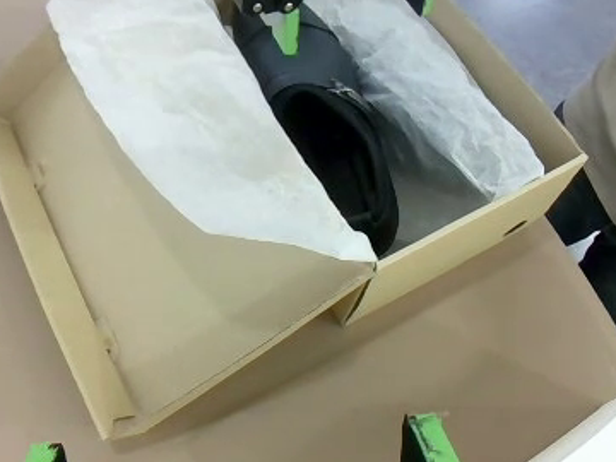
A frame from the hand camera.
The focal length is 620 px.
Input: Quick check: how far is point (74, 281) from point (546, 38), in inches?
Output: 65.9 inches.
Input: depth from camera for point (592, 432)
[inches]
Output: 15.2 inches.
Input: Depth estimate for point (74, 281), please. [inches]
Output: 24.5 inches.
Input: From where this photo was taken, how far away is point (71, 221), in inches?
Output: 25.7 inches.
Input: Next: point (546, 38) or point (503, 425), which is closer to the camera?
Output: Point (503, 425).
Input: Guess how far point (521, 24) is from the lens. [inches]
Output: 71.9 inches.
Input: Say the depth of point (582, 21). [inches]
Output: 72.3 inches.
